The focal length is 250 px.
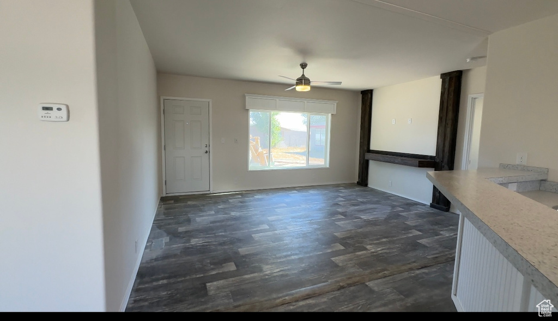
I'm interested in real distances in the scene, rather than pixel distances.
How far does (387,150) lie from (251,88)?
350cm

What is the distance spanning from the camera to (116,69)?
1767mm

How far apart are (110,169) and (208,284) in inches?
50.4

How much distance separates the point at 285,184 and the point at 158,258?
386 cm

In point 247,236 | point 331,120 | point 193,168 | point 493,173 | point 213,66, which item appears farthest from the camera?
point 331,120

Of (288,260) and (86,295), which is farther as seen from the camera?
(288,260)

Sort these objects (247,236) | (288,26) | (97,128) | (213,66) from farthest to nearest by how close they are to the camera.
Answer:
(213,66) → (247,236) → (288,26) → (97,128)

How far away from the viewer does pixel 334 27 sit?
8.64 ft

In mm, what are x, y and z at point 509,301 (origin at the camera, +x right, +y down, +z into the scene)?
(1108, 676, 1186)

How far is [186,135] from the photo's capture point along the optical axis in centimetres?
516

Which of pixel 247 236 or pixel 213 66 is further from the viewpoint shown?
pixel 213 66

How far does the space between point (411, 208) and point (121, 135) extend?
4.72 m

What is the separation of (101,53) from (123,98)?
632 millimetres

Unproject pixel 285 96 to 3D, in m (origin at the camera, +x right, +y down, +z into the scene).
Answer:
(0.15, -1.51, 5.88)

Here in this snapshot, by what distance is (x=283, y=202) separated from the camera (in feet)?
15.7

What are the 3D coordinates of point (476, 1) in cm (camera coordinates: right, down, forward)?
(168, -135, 210)

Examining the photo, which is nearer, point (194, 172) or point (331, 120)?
point (194, 172)

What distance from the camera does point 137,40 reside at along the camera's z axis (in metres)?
2.59

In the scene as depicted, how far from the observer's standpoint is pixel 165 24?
2682 millimetres

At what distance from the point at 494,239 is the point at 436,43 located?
301 cm

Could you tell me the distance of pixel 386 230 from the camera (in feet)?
11.4

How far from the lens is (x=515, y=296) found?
3.76 feet

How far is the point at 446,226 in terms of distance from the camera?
3.72m
